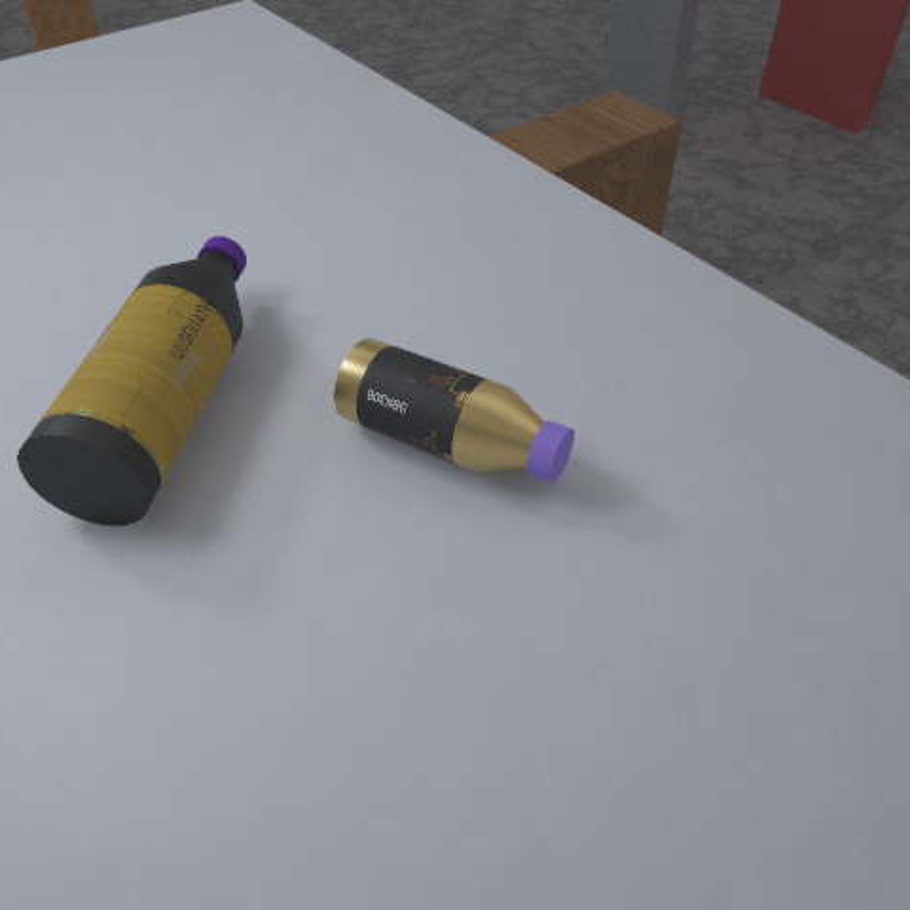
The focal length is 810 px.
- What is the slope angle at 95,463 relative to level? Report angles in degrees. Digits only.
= 90
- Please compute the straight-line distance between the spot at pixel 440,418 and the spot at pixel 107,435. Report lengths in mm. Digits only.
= 164
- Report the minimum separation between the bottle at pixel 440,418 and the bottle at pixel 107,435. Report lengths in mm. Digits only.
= 74
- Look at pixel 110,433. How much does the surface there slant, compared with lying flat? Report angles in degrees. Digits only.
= 35
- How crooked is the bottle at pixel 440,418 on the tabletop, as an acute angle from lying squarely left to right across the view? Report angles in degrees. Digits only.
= 30
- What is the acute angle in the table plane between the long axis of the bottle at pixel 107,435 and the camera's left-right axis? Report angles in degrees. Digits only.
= 81
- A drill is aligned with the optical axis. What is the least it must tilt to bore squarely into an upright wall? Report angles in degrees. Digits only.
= 46
